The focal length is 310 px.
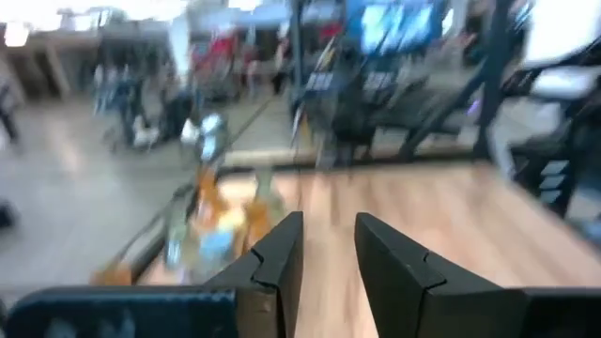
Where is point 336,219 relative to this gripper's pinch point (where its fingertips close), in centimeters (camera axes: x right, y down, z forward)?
(5.3, 7.0, 46.5)

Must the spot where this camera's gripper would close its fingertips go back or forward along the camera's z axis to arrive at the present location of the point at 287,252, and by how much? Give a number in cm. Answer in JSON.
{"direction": "back", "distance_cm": 3.6}

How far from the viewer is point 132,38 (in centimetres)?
318.9

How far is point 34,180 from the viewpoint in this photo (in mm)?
2839

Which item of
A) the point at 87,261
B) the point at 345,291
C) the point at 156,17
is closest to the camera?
the point at 345,291

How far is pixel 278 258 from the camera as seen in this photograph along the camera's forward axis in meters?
0.07

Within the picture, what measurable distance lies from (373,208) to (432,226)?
113 millimetres

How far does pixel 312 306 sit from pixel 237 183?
39.6cm

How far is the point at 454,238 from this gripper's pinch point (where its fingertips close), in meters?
0.47

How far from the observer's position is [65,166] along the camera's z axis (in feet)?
10.25

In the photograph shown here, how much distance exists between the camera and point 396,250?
0.07 metres

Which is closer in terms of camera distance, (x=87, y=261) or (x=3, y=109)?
(x=87, y=261)

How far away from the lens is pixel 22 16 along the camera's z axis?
315.9 cm

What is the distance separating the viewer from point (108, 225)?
2103 mm

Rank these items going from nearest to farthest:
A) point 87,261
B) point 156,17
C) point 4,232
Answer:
point 87,261, point 4,232, point 156,17

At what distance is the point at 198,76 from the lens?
3448 mm

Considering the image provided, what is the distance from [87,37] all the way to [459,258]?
4296mm

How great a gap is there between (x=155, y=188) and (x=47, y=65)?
2.35 meters

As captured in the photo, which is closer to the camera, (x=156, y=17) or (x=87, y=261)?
(x=87, y=261)

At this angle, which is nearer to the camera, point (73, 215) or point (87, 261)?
point (87, 261)

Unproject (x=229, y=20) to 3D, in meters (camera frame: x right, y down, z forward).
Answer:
(-0.796, -1.647, 3.275)

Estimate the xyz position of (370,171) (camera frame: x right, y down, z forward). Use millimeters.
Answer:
(164, -2, 742)

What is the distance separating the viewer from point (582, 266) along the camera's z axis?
0.43m

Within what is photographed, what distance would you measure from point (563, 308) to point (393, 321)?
0.145 feet

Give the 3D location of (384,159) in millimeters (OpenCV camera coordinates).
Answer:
(212, -34, 793)

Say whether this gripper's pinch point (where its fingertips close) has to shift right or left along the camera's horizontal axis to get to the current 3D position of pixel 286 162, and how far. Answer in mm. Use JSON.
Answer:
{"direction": "left", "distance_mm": 54}

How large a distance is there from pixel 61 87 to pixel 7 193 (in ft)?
5.00
